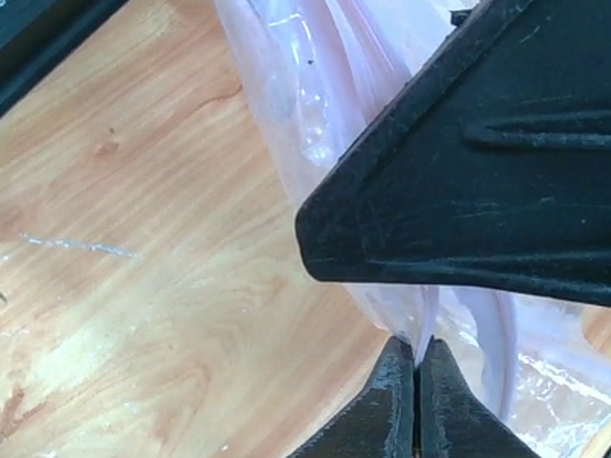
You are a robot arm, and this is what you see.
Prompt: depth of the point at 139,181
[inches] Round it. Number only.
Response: 12

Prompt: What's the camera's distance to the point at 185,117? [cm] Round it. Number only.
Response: 31

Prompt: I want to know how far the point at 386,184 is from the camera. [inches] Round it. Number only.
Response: 4

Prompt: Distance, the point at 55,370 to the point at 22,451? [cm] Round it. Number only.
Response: 3

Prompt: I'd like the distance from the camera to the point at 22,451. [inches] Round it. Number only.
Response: 10

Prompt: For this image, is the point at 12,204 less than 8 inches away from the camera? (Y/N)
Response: N

